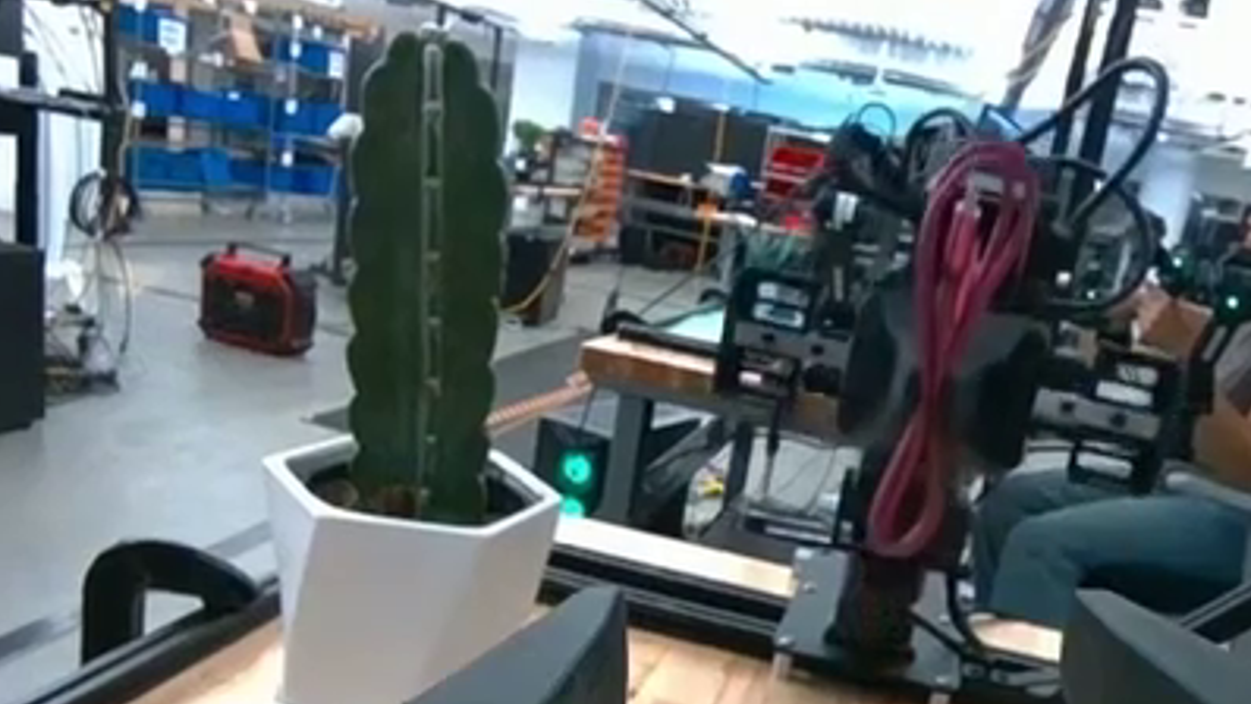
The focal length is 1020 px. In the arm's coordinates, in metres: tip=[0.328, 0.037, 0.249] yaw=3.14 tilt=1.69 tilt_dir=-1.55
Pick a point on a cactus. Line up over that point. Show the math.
Cactus: at (429, 152)
Where the gripper would land: below the image
Gap right in the image ≈ -0.183 m
Gap up in the image ≈ 0.376 m
Image right, in the arm's axes = (cos(yaw), sin(yaw)) = (cos(3.14), sin(3.14)) = (-1.000, 0.002)
Image up, in the arm's axes = (-sin(yaw), cos(yaw)) = (-0.002, -1.000)
Move = gap right × image right + gap up × image up = -0.183 × (-1.000, 0.002) + 0.376 × (-0.002, -1.000) = (0.182, -0.376) m
Target = tip + move = (0.328, 0.037) + (0.182, -0.376) = (0.510, -0.339) m
Distance to move = √(0.182² + (-0.376)²) = 0.418 m
Lined up already (within 0.02 m)? 0.418 ≥ 0.02, so no
